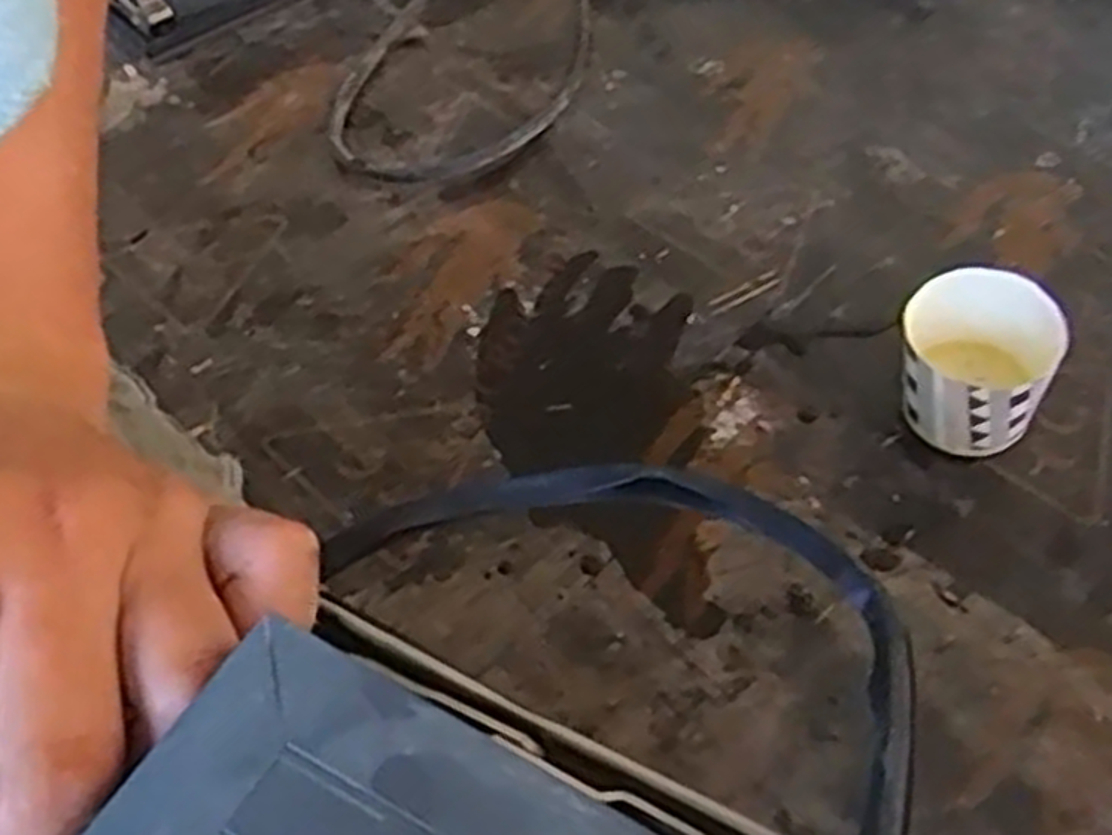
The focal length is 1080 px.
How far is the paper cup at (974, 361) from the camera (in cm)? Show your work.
Edge pixels: (985, 266), (985, 457)
Physical size ≈ 7.5 cm
Apparent size = 457 − 266 = 191 px
Depth = focal length × physical size ÷ apparent size = 1080 × 7.5 ÷ 191 = 42.4 cm
